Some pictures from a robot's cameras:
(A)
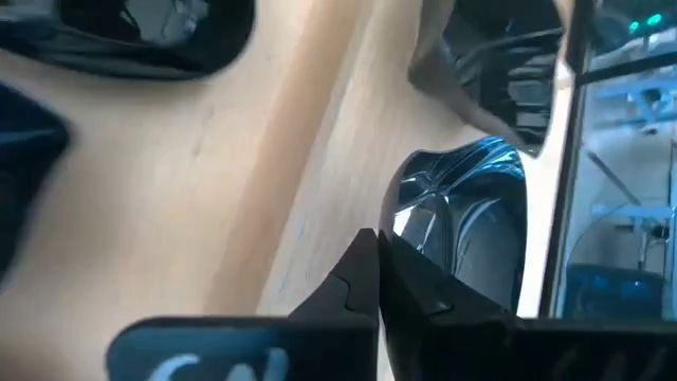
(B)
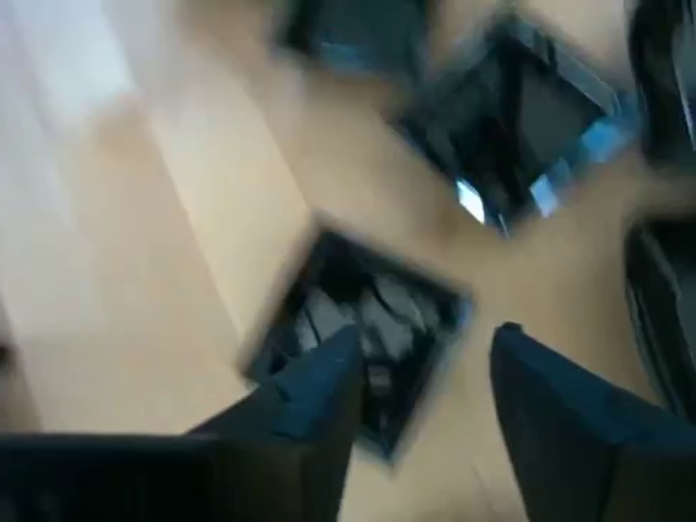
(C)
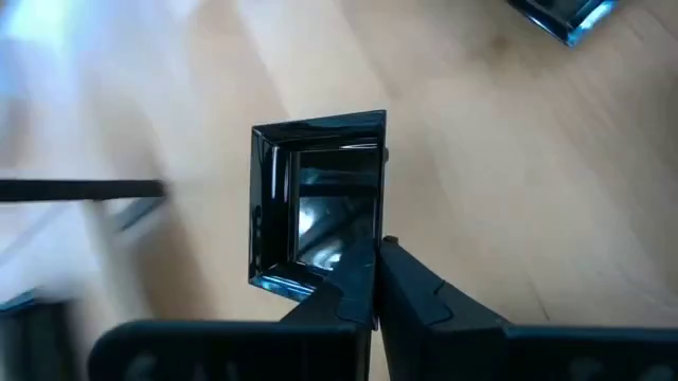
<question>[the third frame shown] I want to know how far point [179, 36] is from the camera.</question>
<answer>Depth: 0.20 m.</answer>
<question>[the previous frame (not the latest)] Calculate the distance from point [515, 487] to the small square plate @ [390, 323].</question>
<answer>Roughly 0.07 m.</answer>
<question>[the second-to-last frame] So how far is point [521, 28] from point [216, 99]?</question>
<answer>approx 0.12 m</answer>
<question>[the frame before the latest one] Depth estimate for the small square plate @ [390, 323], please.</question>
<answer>The camera is 0.16 m from the small square plate @ [390, 323].</answer>
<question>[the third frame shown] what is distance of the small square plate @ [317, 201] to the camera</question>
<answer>Estimated at 0.13 m.</answer>
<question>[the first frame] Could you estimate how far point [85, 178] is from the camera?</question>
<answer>0.11 m, roughly.</answer>
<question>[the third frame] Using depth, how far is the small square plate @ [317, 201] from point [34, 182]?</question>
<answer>I'd say 0.13 m.</answer>
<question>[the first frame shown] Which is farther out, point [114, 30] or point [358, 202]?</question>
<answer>Farther: point [358, 202]</answer>
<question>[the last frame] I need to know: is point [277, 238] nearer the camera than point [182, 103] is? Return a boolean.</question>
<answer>true</answer>
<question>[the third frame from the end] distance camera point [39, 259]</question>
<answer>Somewhere near 0.10 m.</answer>
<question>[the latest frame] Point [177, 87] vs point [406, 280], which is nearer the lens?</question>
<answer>The closer one is point [406, 280].</answer>
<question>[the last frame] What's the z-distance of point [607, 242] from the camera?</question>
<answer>0.11 m from the camera.</answer>
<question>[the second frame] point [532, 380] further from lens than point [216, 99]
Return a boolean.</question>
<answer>false</answer>
